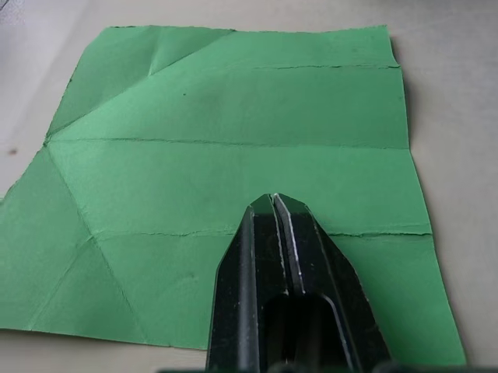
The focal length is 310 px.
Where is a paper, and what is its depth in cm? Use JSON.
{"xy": [180, 123], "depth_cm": 12.4}
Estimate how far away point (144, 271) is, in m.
0.094
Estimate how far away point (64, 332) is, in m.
0.087
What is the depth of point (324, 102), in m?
0.123
